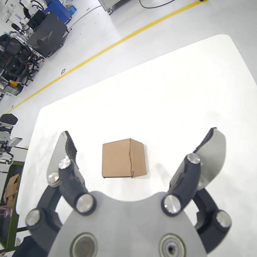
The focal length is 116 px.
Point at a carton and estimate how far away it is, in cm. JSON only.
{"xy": [123, 161], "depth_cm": 26.0}
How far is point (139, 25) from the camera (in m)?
1.74
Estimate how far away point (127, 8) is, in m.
2.17
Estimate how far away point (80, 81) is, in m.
1.89
